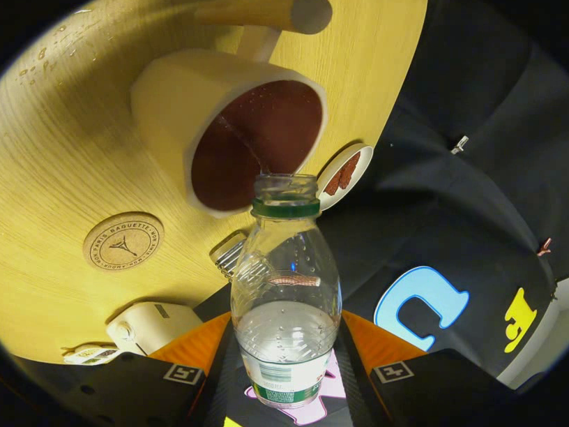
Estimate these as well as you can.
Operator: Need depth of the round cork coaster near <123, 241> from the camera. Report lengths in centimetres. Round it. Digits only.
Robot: 20
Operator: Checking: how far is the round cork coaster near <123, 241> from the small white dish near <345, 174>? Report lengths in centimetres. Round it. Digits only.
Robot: 46
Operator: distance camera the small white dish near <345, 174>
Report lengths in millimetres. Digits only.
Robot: 512
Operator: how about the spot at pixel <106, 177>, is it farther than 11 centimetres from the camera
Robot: yes
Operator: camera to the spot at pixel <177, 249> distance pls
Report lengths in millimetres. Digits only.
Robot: 287
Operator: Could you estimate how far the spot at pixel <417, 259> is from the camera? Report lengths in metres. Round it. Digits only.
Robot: 0.61
